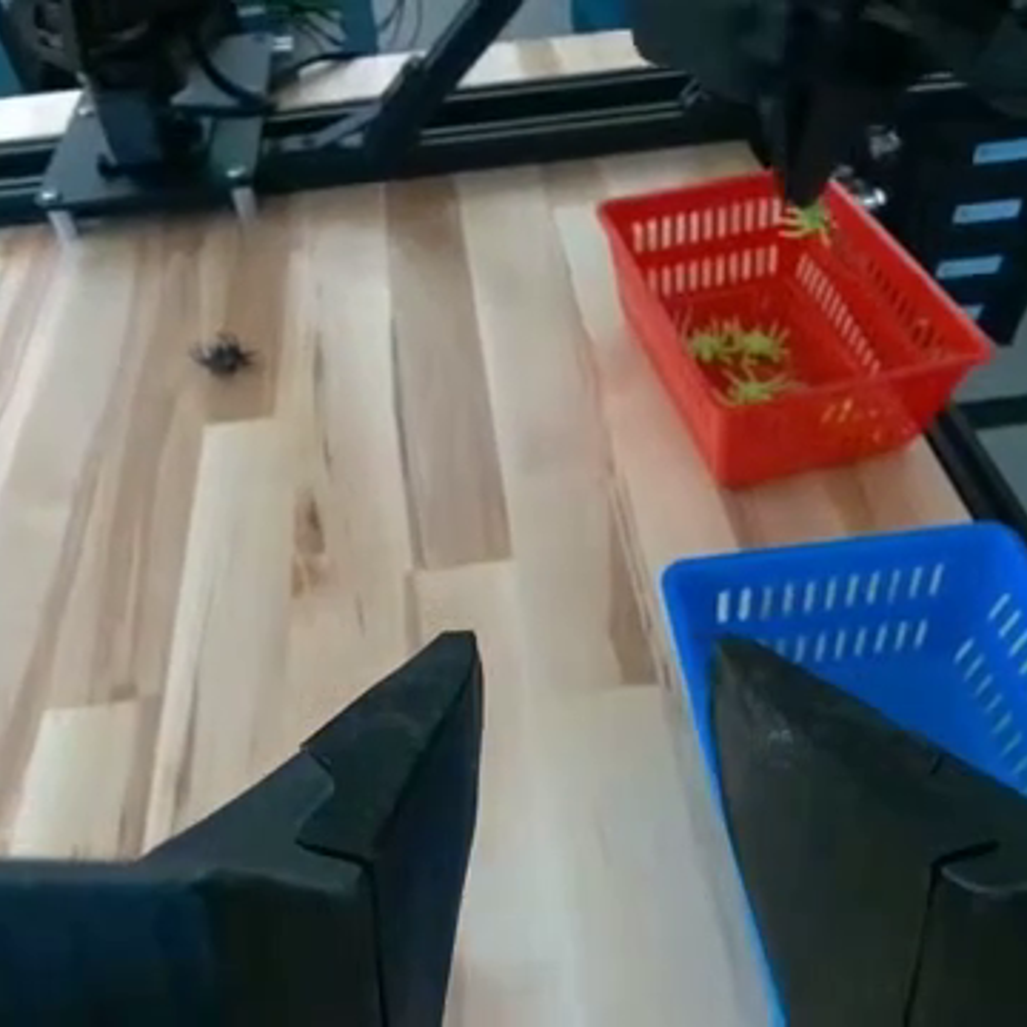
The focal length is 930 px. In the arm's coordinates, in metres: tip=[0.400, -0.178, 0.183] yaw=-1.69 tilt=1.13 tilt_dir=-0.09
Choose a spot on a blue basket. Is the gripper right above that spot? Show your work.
Blue basket: pixel (945, 686)
Spot straight below the gripper: below the picture
Offset right in the picture: about 0.123 m
Offset up in the picture: about 0.118 m
Picture right, in the arm's axes = (cos(yaw), sin(yaw)) = (cos(-1.69), sin(-1.69)) = (-0.119, -0.993)
Picture up, in the arm's axes = (-sin(yaw), cos(yaw)) = (0.993, -0.119)
Move = offset right * picture right + offset up * picture up = 0.123 * (-0.119, -0.993) + 0.118 * (0.993, -0.119) = (0.103, -0.136) m
Goal = tip + move = (0.400, -0.178) + (0.103, -0.136) = (0.503, -0.314) m
Length of the move = sqrt(0.103^2 + (-0.136)^2) = 0.171 m
Lined up (within 0.02 m)? 0.171 >= 0.02, so no
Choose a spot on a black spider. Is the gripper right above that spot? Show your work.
Black spider: pixel (221, 355)
Spot straight below the gripper: below the picture
Offset right in the picture: about -0.172 m
Offset up in the picture: about 0.318 m
Picture right, in the arm's axes = (cos(yaw), sin(yaw)) = (cos(-1.69), sin(-1.69)) = (-0.119, -0.993)
Picture up, in the arm's axes = (-sin(yaw), cos(yaw)) = (0.993, -0.119)
Move = offset right * picture right + offset up * picture up = -0.172 * (-0.119, -0.993) + 0.318 * (0.993, -0.119) = (0.336, 0.133) m
Goal = tip + move = (0.400, -0.178) + (0.336, 0.133) = (0.736, -0.045) m
Length of the move = sqrt(0.336^2 + 0.133^2) = 0.361 m
Lined up (within 0.02 m)? 0.361 >= 0.02, so no
